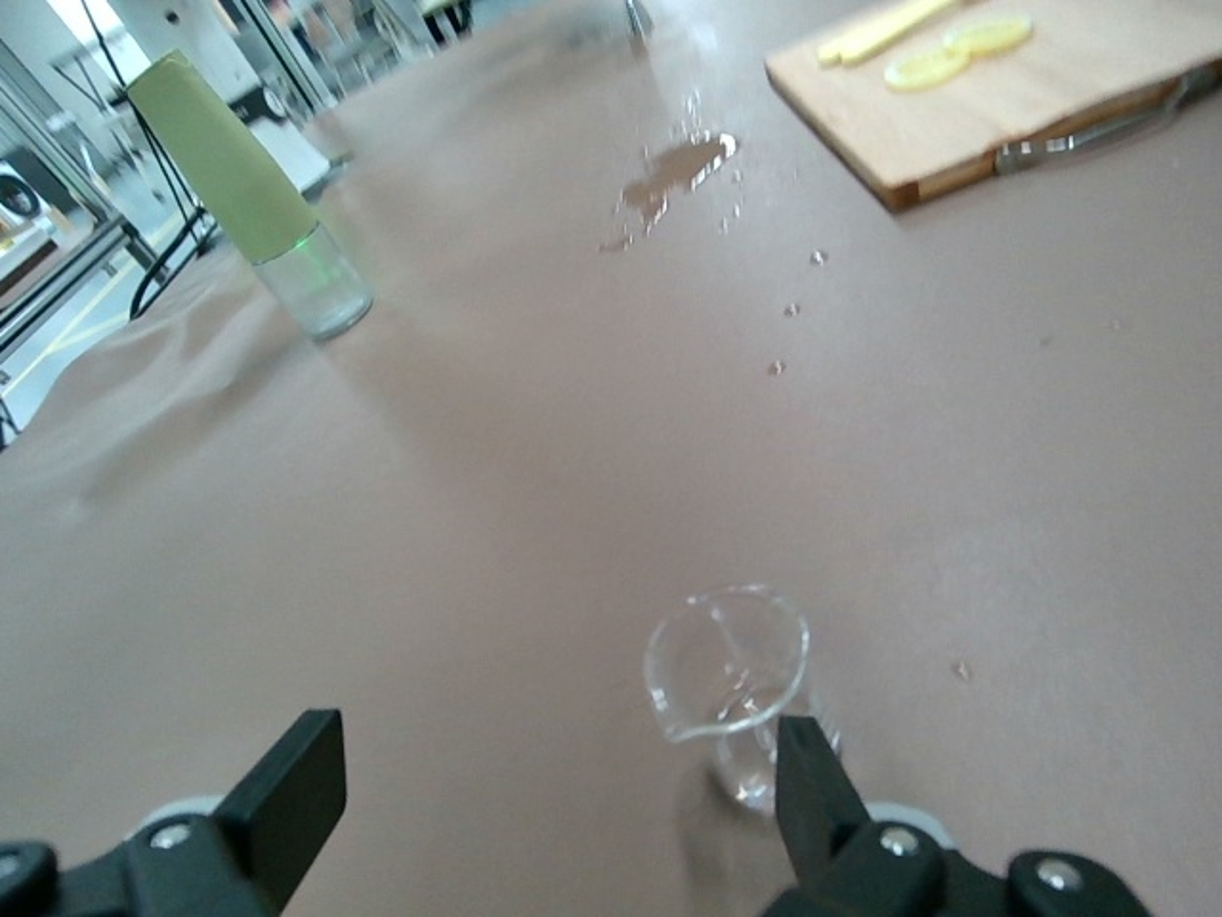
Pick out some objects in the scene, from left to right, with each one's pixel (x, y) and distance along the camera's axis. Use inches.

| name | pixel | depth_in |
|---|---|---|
| clear glass beaker | [316, 281] | 25.3 |
| clear glass beaker | [722, 667] | 10.7 |
| yellow lemon slice | [927, 69] | 20.7 |
| yellow lemon slice | [993, 37] | 20.3 |
| wooden cutting board | [1087, 62] | 17.7 |

